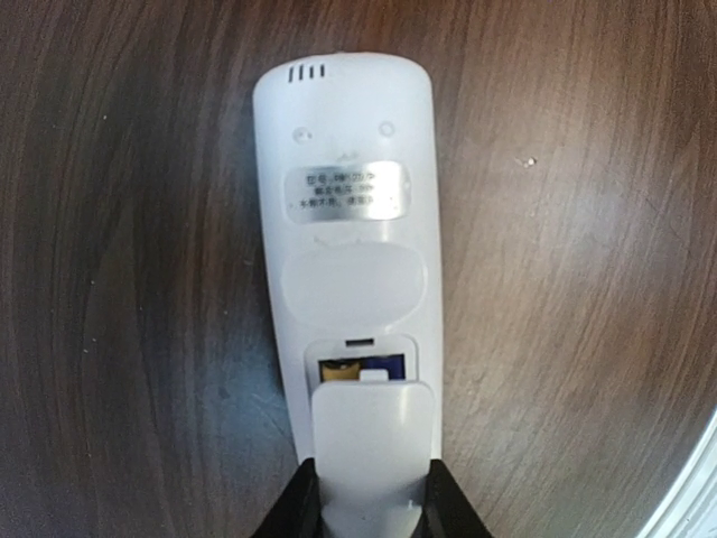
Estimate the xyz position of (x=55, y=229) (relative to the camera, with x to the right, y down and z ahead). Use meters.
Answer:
(-0.107, -0.017, 0.098)

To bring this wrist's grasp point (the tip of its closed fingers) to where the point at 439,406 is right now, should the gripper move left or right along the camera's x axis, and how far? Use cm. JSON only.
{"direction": "right", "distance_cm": 2.1}

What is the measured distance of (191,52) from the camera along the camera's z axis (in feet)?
0.291

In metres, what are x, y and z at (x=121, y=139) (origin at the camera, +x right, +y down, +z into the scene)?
(-0.075, -0.043, 0.093)

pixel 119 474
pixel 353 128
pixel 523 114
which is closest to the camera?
pixel 353 128

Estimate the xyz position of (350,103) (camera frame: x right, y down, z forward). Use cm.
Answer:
(-0.4, -3.8, 7.5)

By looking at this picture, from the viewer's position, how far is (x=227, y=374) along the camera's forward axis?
0.366 feet

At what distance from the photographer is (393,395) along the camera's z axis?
7.9 centimetres

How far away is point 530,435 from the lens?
0.403 ft

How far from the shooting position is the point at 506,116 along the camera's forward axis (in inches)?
3.84

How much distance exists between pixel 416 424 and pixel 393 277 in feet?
0.110

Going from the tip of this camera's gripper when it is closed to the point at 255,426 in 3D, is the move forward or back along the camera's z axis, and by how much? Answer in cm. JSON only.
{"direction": "forward", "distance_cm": 2.3}

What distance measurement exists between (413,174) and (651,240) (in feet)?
0.313

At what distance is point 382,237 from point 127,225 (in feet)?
0.262

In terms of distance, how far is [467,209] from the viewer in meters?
0.103

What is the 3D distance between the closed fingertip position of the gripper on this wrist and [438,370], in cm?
3.4

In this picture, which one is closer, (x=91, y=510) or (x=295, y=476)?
(x=295, y=476)

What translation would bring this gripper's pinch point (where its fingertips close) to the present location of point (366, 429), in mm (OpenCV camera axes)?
(-1, -20, -14)

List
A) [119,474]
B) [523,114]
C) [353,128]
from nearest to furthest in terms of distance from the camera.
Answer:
[353,128] < [523,114] < [119,474]

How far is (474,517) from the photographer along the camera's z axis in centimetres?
6.3

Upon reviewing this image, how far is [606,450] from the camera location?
0.129m

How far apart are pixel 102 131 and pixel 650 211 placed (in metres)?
0.184

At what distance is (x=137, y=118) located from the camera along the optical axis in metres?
0.092

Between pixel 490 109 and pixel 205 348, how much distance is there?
11.2 cm

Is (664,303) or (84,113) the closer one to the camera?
(84,113)

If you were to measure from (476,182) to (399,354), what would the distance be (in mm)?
53
